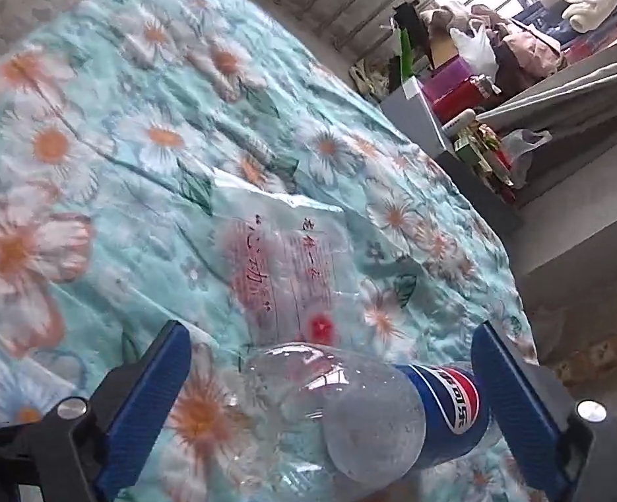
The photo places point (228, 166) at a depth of 10 inches.
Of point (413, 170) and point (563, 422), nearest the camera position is point (563, 422).
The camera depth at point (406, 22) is 60 inches.
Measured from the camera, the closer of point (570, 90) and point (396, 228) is point (396, 228).
